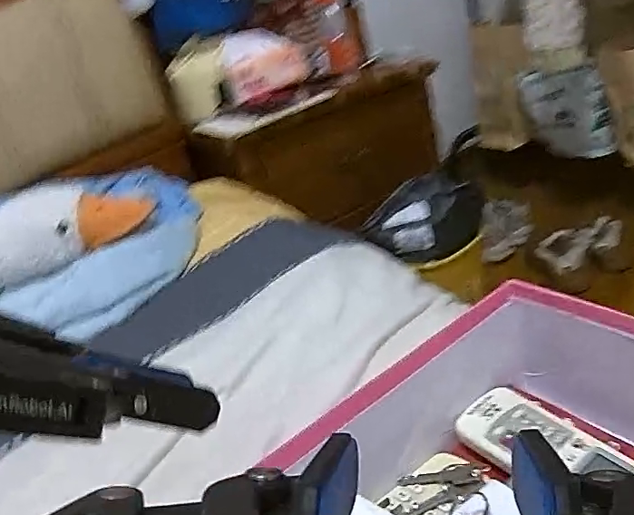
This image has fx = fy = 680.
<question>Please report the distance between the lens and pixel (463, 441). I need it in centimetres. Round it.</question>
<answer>45 cm.</answer>
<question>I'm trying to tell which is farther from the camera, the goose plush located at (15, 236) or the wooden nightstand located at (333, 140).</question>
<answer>The wooden nightstand.</answer>
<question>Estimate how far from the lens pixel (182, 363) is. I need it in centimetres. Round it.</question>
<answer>70 cm.</answer>
